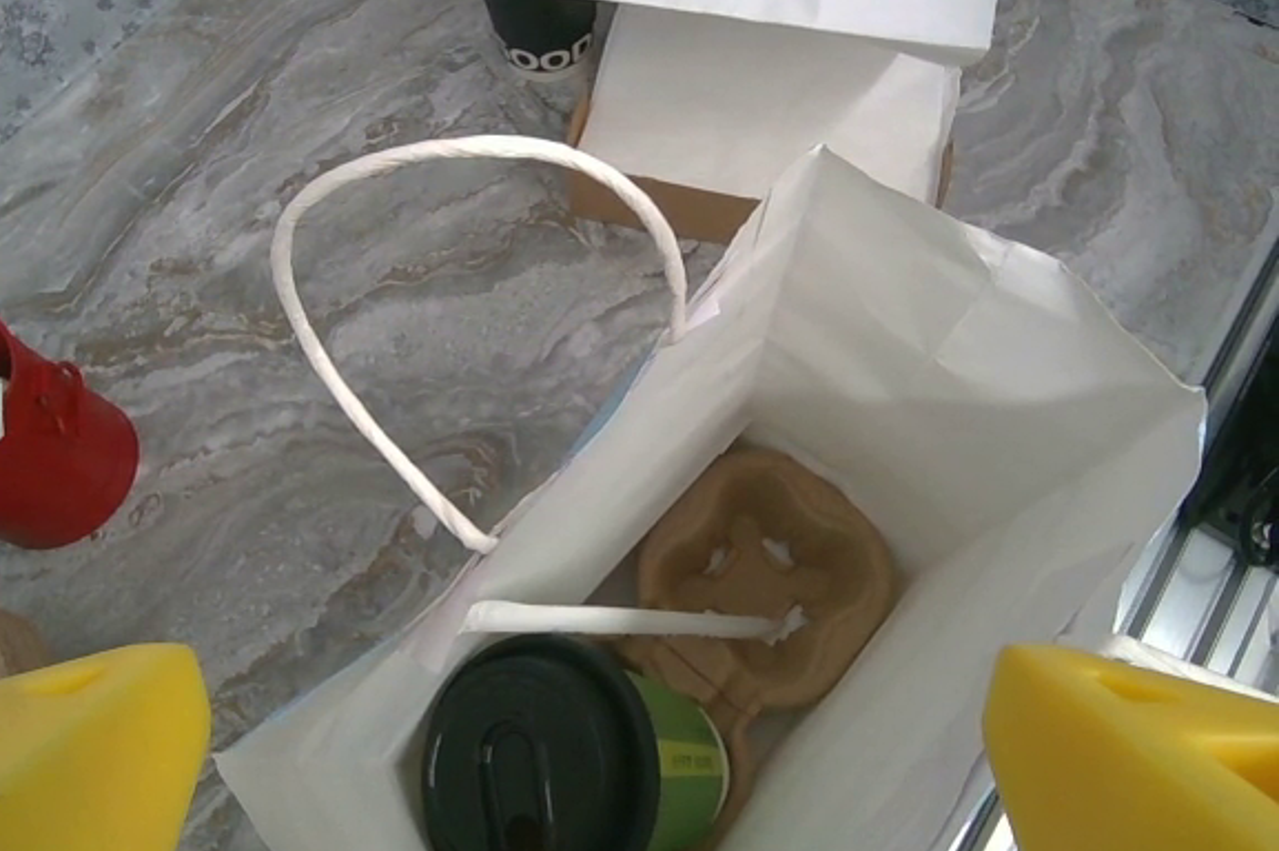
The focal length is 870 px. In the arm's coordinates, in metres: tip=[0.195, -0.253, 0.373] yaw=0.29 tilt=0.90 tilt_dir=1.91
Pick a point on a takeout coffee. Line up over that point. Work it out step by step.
Takeout coffee: pixel (566, 776)
Going straight down, the gripper lands at: (633, 758)
Offset right in the picture ≈ -0.021 m
Offset up in the picture ≈ -0.005 m
Picture right, in the arm's axes = (cos(yaw), sin(yaw)) = (cos(0.29), sin(0.29)) = (0.958, 0.286)
Picture up, in the arm's axes = (-sin(yaw), cos(yaw)) = (-0.286, 0.958)
Move = offset right · picture right + offset up · picture up = -0.021 · (0.958, 0.286) + (-0.005) · (-0.286, 0.958) = (-0.019, -0.011) m
Target = tip + move = (0.195, -0.253) + (-0.019, -0.011) = (0.176, -0.264) m
Length of the move = √((-0.019)² + (-0.011)²) = 0.022 m
Lined up before moving (within 0.02 m)? 0.022 ≥ 0.02, so no
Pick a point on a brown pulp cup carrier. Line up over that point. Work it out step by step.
Brown pulp cup carrier: pixel (770, 555)
Going straight down, the gripper lands at: (633, 758)
Offset right in the picture ≈ 0.069 m
Offset up in the picture ≈ 0.101 m
Picture right, in the arm's axes = (cos(yaw), sin(yaw)) = (cos(0.29), sin(0.29)) = (0.958, 0.286)
Picture up, in the arm's axes = (-sin(yaw), cos(yaw)) = (-0.286, 0.958)
Move = offset right · picture right + offset up · picture up = 0.069 · (0.958, 0.286) + 0.101 · (-0.286, 0.958) = (0.037, 0.116) m
Target = tip + move = (0.195, -0.253) + (0.037, 0.116) = (0.232, -0.137) m
Length of the move = √(0.037² + 0.116²) = 0.122 m
Lined up before moving (within 0.02 m)? 0.122 ≥ 0.02, so no
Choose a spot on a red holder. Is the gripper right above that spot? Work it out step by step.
Red holder: pixel (16, 455)
Going straight down, the gripper lands at: (633, 758)
Offset right in the picture ≈ -0.284 m
Offset up in the picture ≈ 0.131 m
Picture right, in the arm's axes = (cos(yaw), sin(yaw)) = (cos(0.29), sin(0.29)) = (0.958, 0.286)
Picture up, in the arm's axes = (-sin(yaw), cos(yaw)) = (-0.286, 0.958)
Move = offset right · picture right + offset up · picture up = -0.284 · (0.958, 0.286) + 0.131 · (-0.286, 0.958) = (-0.310, 0.044) m
Target = tip + move = (0.195, -0.253) + (-0.310, 0.044) = (-0.115, -0.209) m
Length of the move = √((-0.310)² + 0.044²) = 0.313 m
Lined up (within 0.02 m)? 0.313 ≥ 0.02, so no
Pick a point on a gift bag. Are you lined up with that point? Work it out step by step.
Gift bag: pixel (901, 344)
Going straight down, the gripper lands at: (633, 758)
Offset right in the picture ≈ 0.088 m
Offset up in the picture ≈ 0.118 m
Picture right, in the arm's axes = (cos(yaw), sin(yaw)) = (cos(0.29), sin(0.29)) = (0.958, 0.286)
Picture up, in the arm's axes = (-sin(yaw), cos(yaw)) = (-0.286, 0.958)
Move = offset right · picture right + offset up · picture up = 0.088 · (0.958, 0.286) + 0.118 · (-0.286, 0.958) = (0.051, 0.138) m
Target = tip + move = (0.195, -0.253) + (0.051, 0.138) = (0.246, -0.115) m
Length of the move = √(0.051² + 0.138²) = 0.147 m
Lined up (within 0.02 m)? 0.147 ≥ 0.02, so no
